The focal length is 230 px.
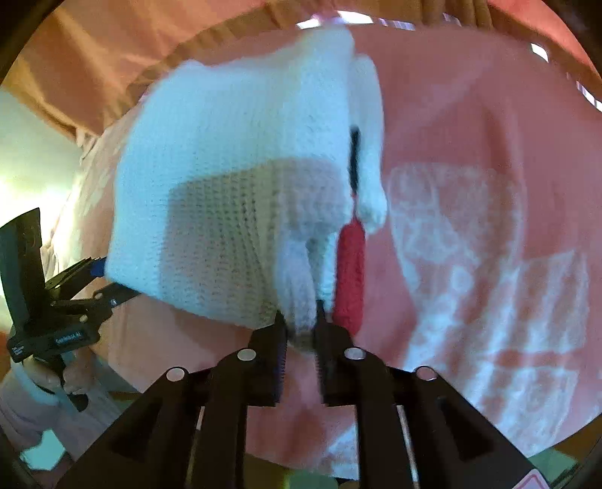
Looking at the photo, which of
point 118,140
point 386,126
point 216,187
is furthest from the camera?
point 118,140

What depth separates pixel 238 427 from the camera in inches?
1.77

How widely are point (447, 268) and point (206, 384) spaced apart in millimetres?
139

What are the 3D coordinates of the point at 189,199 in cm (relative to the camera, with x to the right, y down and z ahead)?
(-6.8, -3.2, 12.7)

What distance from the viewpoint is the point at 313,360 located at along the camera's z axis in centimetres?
12.8

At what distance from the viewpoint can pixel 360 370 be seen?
66mm

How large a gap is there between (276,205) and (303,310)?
45 mm

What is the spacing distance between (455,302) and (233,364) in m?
0.124

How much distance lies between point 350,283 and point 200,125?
0.139 meters

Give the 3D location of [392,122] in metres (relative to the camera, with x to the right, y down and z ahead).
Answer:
(0.075, -0.108, 0.161)

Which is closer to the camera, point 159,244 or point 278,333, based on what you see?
point 278,333

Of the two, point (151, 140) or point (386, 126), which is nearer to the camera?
point (151, 140)

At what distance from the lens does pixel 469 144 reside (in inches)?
5.42

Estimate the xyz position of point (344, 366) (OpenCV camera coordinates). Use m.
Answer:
(0.014, 0.037, 0.070)

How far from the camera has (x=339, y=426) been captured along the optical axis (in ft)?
0.366

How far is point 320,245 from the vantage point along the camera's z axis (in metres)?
0.103

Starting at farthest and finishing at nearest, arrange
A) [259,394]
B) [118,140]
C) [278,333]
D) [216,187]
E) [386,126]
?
1. [118,140]
2. [386,126]
3. [216,187]
4. [278,333]
5. [259,394]

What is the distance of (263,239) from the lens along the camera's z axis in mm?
97

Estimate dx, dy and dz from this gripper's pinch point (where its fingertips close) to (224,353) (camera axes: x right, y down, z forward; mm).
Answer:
(-56, 34, 19)

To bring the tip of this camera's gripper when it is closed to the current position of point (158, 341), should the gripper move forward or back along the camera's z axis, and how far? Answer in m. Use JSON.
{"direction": "forward", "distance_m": 0.039}

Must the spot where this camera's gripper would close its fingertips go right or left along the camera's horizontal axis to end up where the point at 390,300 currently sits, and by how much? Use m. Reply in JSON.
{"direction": "right", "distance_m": 0.050}

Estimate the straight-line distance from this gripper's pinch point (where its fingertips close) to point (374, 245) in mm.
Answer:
61

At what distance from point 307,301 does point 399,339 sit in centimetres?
6.6

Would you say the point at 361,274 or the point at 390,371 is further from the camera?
the point at 361,274

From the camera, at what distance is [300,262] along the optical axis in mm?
97

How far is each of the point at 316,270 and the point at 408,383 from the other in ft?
0.204

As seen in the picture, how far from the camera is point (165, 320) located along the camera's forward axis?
171mm
